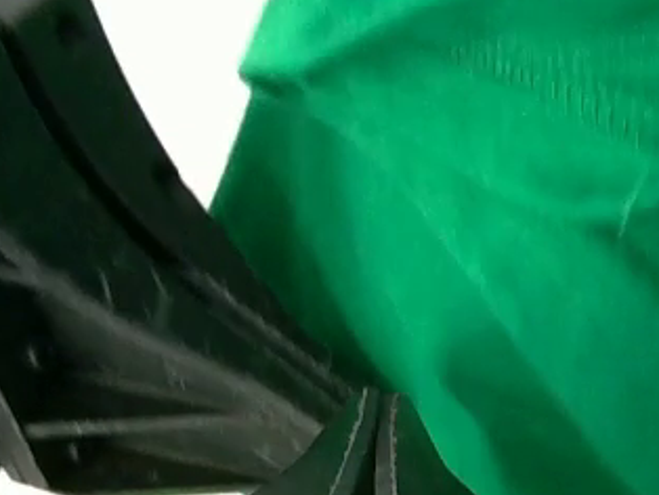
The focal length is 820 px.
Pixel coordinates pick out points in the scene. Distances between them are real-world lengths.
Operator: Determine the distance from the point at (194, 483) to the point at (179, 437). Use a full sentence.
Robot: The distance of the point at (194, 483) from the point at (179, 437) is about 13 millimeters.
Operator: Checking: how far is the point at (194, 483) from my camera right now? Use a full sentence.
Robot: The distance between the lens and the point at (194, 483) is 183 millimeters.
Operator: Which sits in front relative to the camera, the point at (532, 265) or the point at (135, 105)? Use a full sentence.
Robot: Checking the point at (532, 265) against the point at (135, 105), the one with less depth is the point at (532, 265).
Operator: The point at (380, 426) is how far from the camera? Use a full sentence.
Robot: The z-distance from the camera to the point at (380, 426) is 125 millimeters.
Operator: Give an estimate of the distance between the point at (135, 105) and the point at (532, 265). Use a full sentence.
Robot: The point at (135, 105) and the point at (532, 265) are 87 millimeters apart.
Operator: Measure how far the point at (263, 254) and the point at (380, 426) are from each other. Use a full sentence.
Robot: The Euclidean distance from the point at (263, 254) to the point at (380, 426) measures 76 millimeters.
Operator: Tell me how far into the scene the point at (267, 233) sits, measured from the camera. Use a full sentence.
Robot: The z-distance from the camera to the point at (267, 233) is 192 millimeters.
